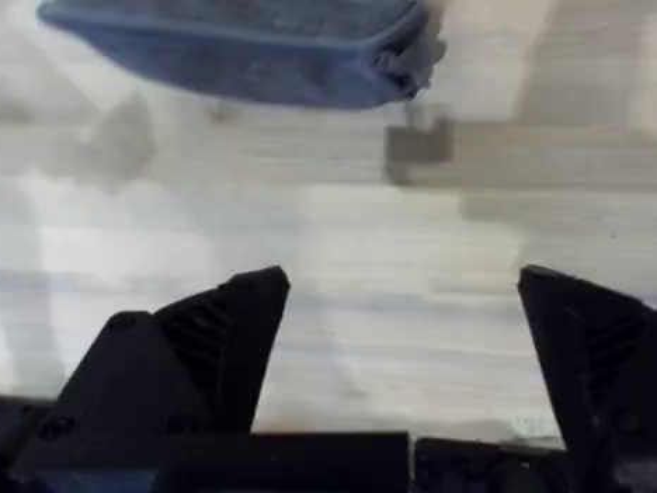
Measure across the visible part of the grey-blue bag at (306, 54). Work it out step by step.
Physical size ≈ 20.5 cm
Opposite edges: (104, 54), (428, 54)
Size in pixels = 428 - 104 = 324 px
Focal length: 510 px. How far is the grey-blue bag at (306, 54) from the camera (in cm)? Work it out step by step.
Distance from the camera = focal length * physical size / size in pixels = 510 * 20.5 / 324 = 32.3 cm
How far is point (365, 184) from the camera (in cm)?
39.7
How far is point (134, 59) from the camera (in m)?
0.317
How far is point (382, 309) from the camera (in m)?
0.437
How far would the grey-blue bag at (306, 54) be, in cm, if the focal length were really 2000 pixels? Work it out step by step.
Distance from the camera = focal length * physical size / size in pixels = 2000 * 20.5 / 324 = 126.5 cm
